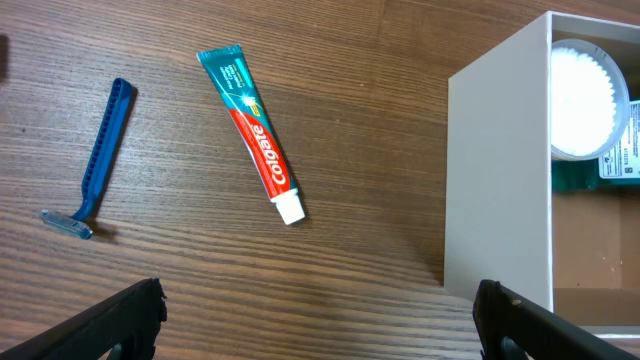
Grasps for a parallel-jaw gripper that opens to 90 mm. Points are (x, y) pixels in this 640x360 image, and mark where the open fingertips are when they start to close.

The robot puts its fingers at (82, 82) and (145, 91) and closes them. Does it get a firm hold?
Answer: No

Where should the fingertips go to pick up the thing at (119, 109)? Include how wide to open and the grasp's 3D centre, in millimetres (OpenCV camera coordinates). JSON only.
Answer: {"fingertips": [[67, 168], [131, 175]], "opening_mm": 43, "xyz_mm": [-159, -6, 232]}

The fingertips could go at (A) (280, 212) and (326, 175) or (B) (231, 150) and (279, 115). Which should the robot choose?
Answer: B

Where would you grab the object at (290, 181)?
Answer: [[229, 145], [283, 125]]

